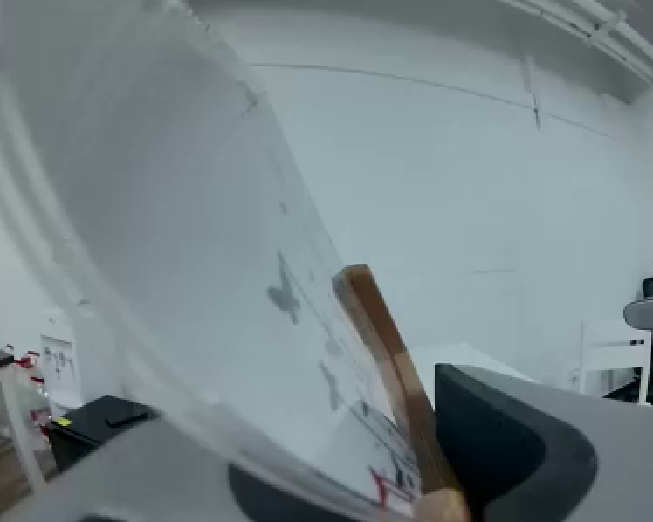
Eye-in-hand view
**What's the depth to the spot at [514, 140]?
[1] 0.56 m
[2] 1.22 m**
2

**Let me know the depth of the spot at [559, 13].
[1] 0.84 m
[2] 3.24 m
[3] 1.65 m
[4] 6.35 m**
1

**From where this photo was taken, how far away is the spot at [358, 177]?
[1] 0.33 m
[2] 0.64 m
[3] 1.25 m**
3

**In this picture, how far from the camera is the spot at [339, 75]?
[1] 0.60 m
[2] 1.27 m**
2

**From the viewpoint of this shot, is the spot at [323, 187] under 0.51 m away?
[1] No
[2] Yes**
1

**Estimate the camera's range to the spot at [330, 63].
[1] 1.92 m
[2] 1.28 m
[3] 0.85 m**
2

